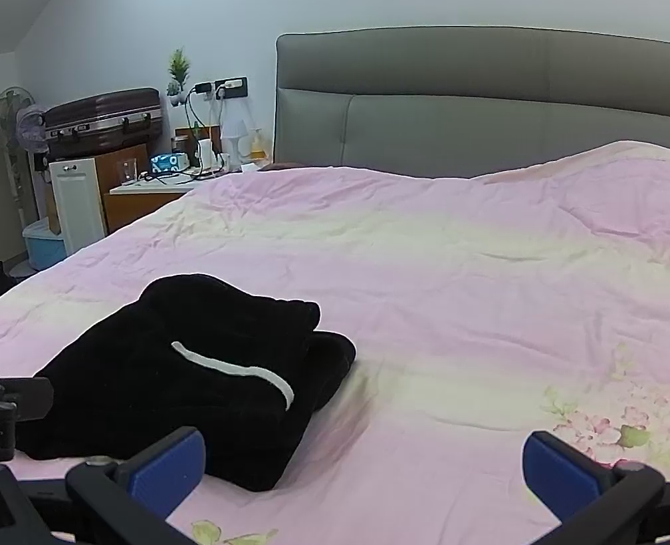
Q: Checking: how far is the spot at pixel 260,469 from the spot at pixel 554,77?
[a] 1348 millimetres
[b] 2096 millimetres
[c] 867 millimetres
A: [a] 1348 millimetres
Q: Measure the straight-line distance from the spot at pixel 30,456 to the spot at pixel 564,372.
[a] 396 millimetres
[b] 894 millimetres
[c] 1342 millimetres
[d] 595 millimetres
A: [d] 595 millimetres
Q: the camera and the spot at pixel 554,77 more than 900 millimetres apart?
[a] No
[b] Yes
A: [b] Yes
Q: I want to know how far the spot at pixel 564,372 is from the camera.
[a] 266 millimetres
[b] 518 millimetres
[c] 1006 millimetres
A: [b] 518 millimetres
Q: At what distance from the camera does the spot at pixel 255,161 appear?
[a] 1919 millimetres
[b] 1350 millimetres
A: [a] 1919 millimetres
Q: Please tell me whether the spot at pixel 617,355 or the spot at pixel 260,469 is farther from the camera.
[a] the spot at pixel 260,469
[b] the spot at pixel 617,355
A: [b] the spot at pixel 617,355
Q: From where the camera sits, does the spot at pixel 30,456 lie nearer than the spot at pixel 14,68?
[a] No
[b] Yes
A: [b] Yes
